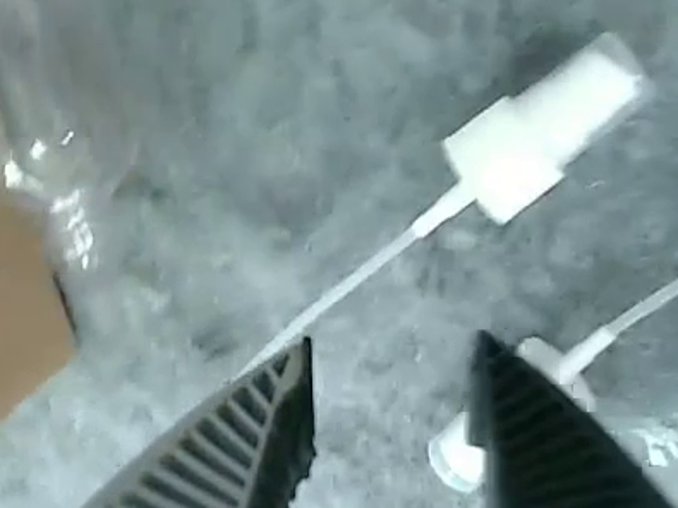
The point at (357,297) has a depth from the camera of 20.7 centimetres.
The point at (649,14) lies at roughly 16.9 centimetres from the camera.
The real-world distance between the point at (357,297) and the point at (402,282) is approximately 1.3 centimetres.
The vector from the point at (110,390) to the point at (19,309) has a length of 4.2 centimetres.
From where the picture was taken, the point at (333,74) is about 19.3 centimetres away.
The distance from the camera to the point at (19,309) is 21.0 centimetres.
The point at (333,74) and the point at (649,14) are 7.4 centimetres apart.
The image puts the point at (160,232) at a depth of 21.9 centimetres.
